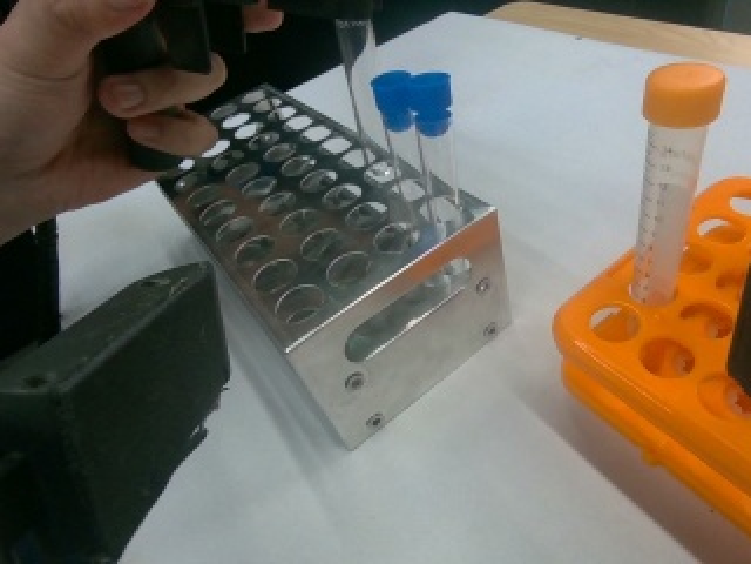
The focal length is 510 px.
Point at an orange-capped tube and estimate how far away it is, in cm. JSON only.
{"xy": [684, 85], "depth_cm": 13.7}
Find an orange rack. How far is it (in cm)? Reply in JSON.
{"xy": [644, 353], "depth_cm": 17.8}
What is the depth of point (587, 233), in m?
0.294
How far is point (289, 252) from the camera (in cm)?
21.5
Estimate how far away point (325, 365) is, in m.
0.192
